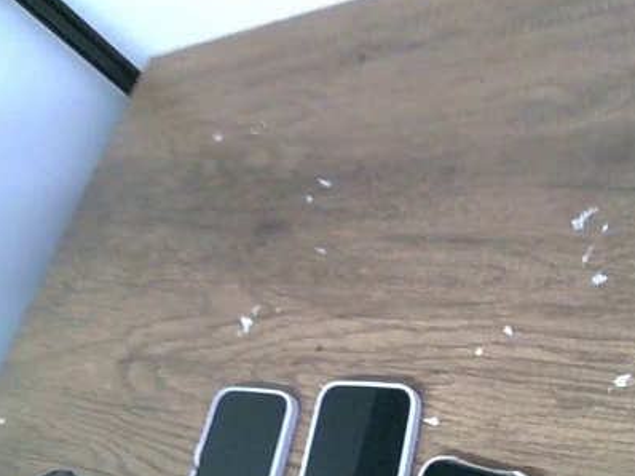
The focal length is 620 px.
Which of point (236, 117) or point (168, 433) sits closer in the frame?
point (168, 433)

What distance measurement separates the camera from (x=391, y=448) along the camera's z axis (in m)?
0.376

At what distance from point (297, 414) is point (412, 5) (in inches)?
15.95

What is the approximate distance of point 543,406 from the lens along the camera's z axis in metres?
0.347

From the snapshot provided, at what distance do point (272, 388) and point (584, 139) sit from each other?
291 millimetres

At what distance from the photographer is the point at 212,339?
53.6cm

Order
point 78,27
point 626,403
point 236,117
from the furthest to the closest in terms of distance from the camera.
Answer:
point 78,27, point 236,117, point 626,403

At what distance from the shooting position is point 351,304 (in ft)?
1.537

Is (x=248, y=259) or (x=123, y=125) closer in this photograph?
(x=248, y=259)

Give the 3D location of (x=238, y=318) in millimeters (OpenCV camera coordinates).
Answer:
(-66, 69, 531)

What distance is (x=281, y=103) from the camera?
0.656m

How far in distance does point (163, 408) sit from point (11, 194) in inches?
16.35

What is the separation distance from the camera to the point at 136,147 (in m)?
0.784

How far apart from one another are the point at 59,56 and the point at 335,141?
18.74 inches

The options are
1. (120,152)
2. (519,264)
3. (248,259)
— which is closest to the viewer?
(519,264)

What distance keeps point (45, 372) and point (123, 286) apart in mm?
120

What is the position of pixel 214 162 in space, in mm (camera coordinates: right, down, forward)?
(-106, -78, 671)

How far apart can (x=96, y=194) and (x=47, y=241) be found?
110 millimetres

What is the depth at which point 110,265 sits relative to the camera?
0.685 m

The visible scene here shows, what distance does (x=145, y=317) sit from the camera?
0.604 meters

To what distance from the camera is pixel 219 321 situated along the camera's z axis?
54.2 cm

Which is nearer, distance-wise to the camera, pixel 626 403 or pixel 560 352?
pixel 626 403

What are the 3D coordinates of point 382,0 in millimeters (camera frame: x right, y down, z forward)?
(67, -240, 649)
